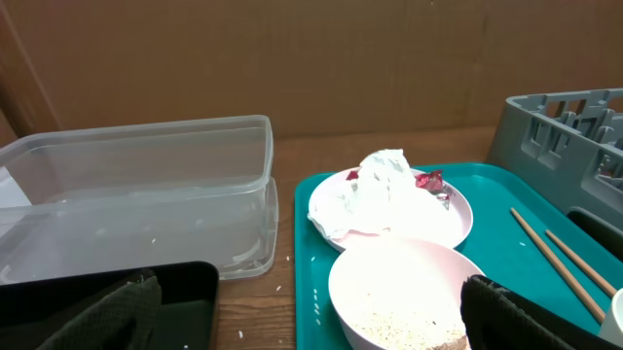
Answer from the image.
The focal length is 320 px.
**Tell me how far the end effector's fingertips are from the bowl at pixel (385,265). I need it in centimeters.**
20.5 centimeters

